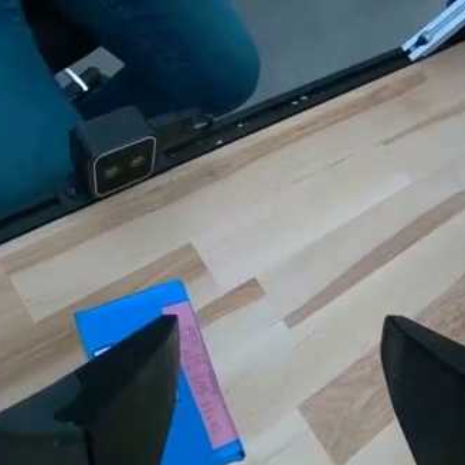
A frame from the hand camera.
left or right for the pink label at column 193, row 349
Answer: Left
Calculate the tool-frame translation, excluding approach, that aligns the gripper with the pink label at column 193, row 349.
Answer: Left by 2.9 centimeters; down by 3.7 centimeters
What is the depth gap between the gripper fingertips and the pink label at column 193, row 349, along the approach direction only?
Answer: 5.4 centimeters
